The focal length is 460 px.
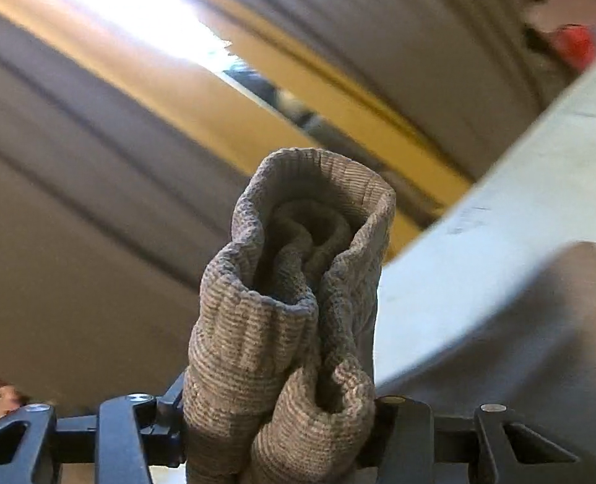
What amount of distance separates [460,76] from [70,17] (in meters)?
0.995

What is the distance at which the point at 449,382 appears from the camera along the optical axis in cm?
29.9

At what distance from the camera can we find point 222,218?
1229 mm

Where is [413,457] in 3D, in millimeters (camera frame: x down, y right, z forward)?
(36, 20, 71)

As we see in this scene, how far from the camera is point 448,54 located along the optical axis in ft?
3.425

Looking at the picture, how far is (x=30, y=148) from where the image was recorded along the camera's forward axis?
3.686ft

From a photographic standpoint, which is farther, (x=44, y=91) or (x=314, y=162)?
(x=44, y=91)

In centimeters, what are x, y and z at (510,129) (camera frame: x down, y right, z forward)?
(-30.2, 56.3, 111.4)

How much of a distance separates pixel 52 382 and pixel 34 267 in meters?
0.548

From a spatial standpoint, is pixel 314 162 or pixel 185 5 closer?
pixel 314 162

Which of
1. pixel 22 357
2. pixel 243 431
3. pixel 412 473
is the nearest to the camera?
pixel 412 473

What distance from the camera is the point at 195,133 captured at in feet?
3.727

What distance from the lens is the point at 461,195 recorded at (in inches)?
44.47

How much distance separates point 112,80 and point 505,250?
3.378 feet

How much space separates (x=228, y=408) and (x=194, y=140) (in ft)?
3.674

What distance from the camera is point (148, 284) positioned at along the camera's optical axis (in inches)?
51.84

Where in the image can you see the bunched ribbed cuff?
[301, 295]

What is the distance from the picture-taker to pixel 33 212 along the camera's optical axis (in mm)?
1214
